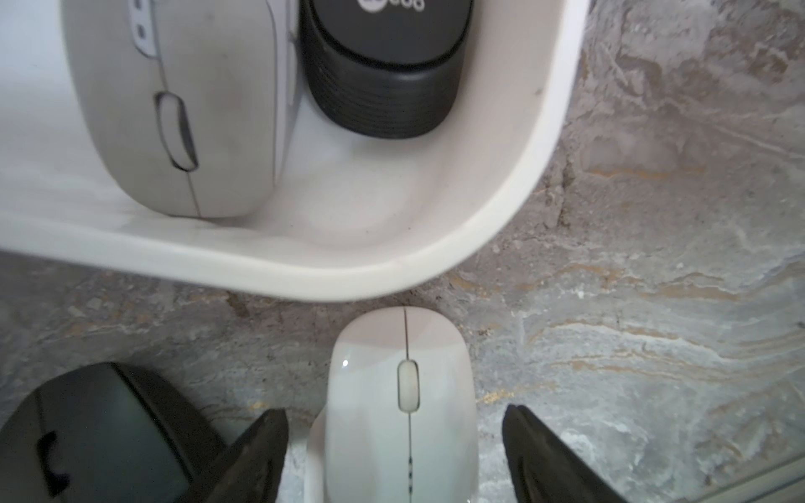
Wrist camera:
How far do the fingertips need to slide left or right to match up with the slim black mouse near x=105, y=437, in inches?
left 3.7 in

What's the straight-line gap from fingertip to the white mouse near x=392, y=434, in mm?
10 mm

